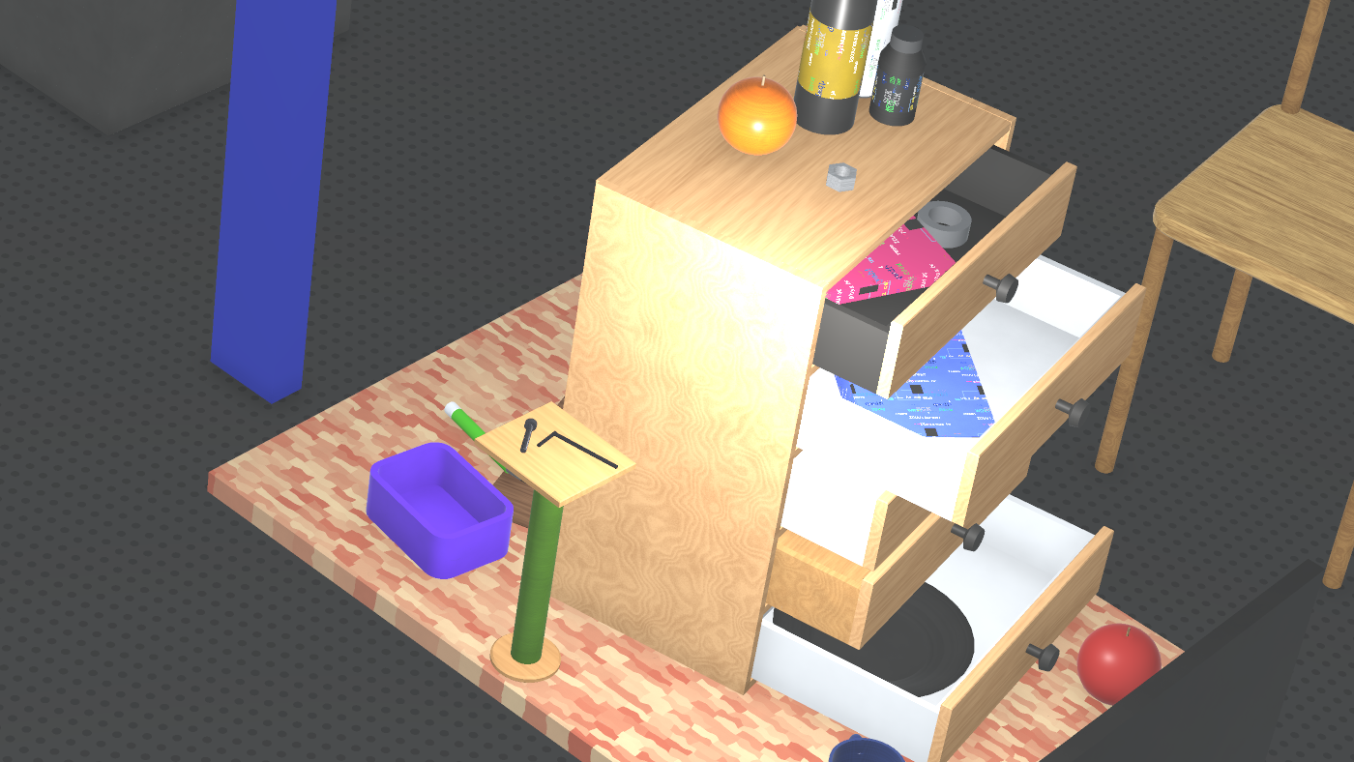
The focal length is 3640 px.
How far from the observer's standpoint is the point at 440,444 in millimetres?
3651

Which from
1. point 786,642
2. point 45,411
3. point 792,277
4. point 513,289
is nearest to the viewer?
point 792,277

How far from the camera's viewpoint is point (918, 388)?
3.370m

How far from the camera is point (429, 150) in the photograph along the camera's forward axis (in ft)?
19.077

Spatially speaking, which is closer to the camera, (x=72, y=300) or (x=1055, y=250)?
(x=72, y=300)

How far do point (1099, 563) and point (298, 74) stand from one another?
1.686 m

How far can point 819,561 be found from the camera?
3.495 m

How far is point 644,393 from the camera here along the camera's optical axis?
337.4cm

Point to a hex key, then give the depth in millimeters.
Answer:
(578, 447), 3338 millimeters

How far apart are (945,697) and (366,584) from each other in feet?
1.903

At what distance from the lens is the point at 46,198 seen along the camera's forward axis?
219.17 inches

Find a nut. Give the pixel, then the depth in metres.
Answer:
(840, 177), 3.323 metres

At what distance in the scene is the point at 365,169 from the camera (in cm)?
574.6

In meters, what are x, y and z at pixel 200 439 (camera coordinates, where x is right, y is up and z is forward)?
(-0.674, -0.083, 5.149)

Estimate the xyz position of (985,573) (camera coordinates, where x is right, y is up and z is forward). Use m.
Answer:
(0.310, -0.194, 3.665)

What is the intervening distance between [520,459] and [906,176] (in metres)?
0.443

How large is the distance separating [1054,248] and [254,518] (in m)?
2.455

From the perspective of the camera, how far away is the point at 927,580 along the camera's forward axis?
364.4cm

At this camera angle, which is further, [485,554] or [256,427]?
[256,427]
